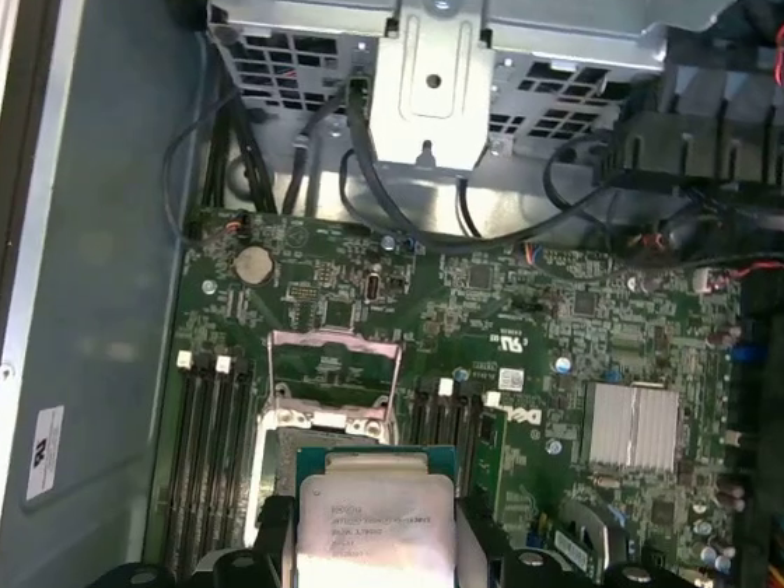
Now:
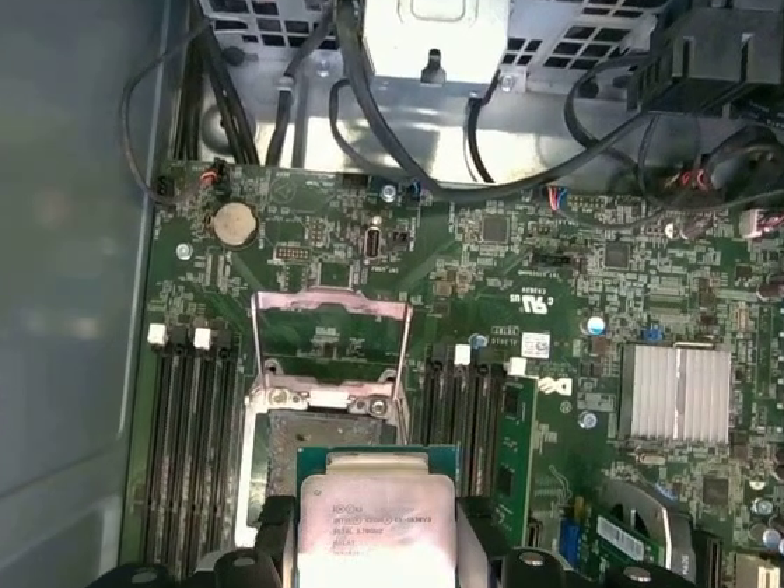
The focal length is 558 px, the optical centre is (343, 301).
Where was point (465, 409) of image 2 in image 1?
[447, 434]
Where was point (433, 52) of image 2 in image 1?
[426, 143]
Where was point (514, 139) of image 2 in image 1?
[500, 196]
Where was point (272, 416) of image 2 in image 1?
[280, 433]
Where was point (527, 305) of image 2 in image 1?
[504, 345]
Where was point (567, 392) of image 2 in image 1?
[537, 422]
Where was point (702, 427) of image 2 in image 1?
[651, 456]
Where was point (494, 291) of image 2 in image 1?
[477, 331]
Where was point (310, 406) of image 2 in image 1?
[313, 425]
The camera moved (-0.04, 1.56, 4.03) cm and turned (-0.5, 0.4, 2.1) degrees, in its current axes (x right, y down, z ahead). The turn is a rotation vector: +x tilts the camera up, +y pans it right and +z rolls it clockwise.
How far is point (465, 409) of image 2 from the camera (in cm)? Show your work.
Match in image 1: (447, 434)
Lens distortion: small
With the camera's turn undone = (447, 434) rotated by (0.5, -0.4, -2.1) degrees = (447, 425)
Parallax in x = 447 - 465 = -18 px
Pixels from centre = 447 - 343 = 104 px
Depth = (focal length · move right - pixels from centre · move ahead) / parallax = (558 · (-0.04) - 104 · 4.03) / (-18) = (-22.32 - 419.12) / (-18) = -441.44 / (-18) = 24.5 cm
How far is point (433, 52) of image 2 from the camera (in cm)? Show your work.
Match in image 1: (426, 143)
Lens distortion: small
With the camera's turn undone = (426, 143) rotated by (0.5, -0.4, -2.1) degrees = (416, 135)
Parallax in y = 135 - 52 = 83 px
Pixels from centre = 135 - 301 = -166 px
Depth = (focal length · move down - pixels from centre · move ahead) / parallax = (558 · 1.56 - (-166) · 4.03) / 83 = (870.48 - (-668.98)) / 83 = 1539.46 / 83 = 18.5 cm
